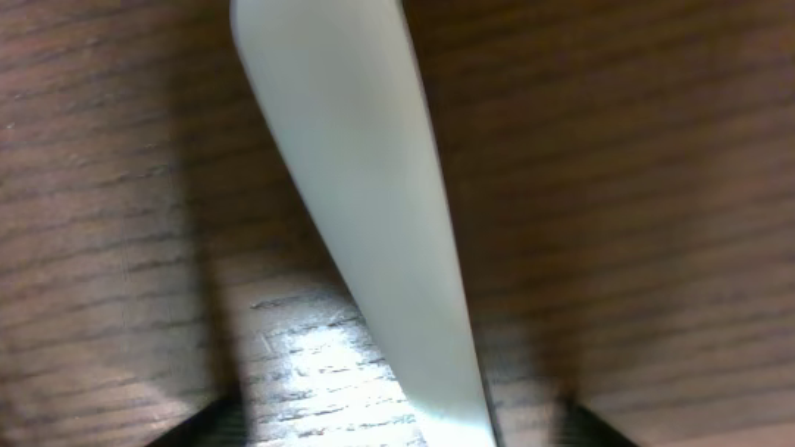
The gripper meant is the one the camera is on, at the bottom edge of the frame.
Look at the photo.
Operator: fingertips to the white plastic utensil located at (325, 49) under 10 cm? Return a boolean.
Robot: true
